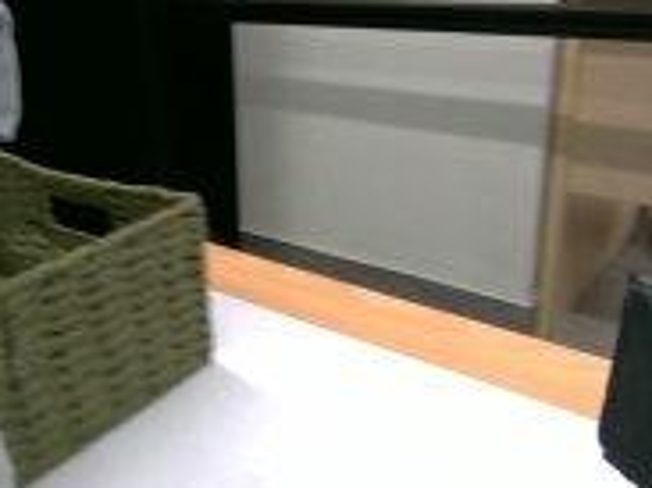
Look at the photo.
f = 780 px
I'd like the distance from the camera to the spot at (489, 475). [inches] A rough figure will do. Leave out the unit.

16

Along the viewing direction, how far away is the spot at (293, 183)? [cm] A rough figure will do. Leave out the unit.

184

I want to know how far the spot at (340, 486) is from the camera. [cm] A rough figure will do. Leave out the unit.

41

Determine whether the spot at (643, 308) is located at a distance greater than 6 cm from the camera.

yep

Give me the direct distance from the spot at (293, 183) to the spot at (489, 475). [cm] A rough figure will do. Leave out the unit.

145

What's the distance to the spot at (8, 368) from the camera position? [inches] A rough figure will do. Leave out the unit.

15

